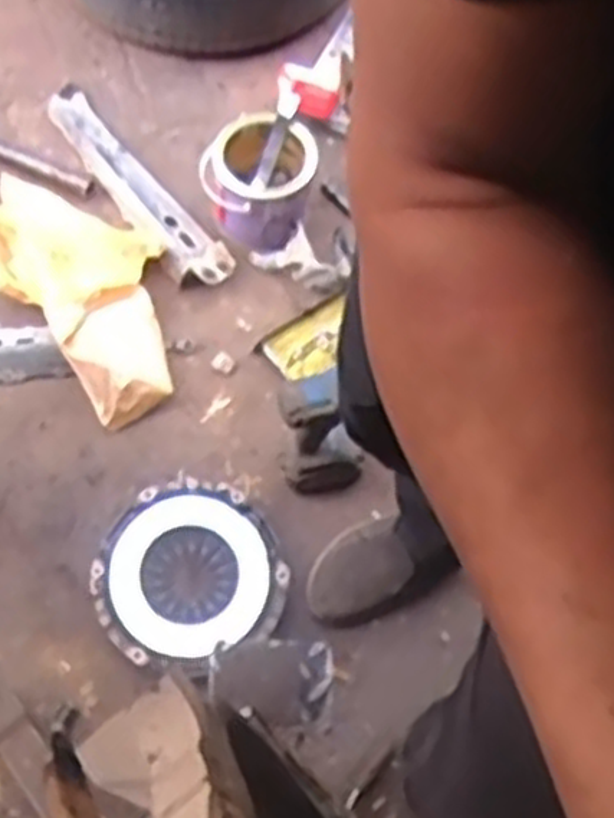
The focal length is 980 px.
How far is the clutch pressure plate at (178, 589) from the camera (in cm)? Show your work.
Endpoints: (191, 477), (191, 676)
Actual size ≈ 26.9 cm
Size in the image = 676 - 477 = 199 px
Depth = focal length × actual size / size in the image = 980 × 26.9 / 199 = 132.5 cm
